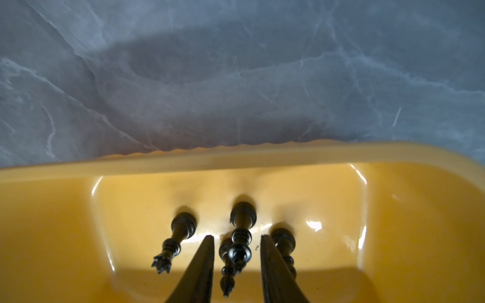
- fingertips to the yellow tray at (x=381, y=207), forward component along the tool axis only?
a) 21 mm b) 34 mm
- a
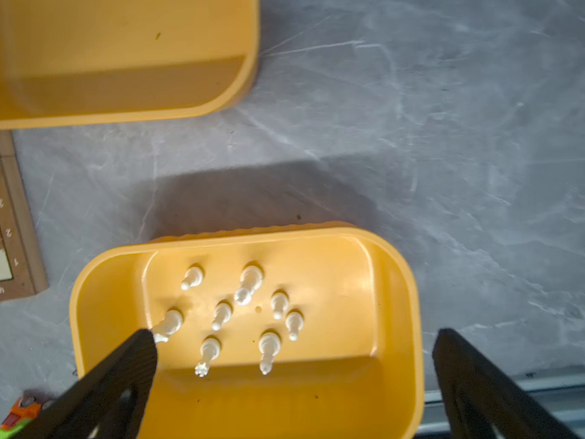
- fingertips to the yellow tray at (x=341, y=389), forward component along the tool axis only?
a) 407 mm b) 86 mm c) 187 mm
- b
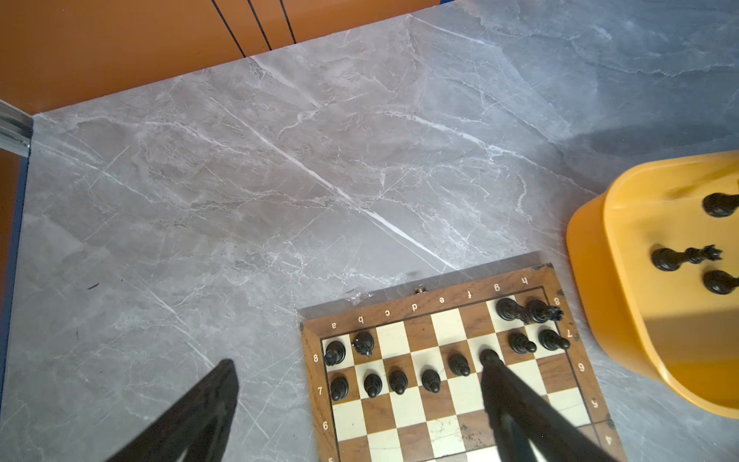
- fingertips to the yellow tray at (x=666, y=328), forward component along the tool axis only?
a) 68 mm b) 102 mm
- b
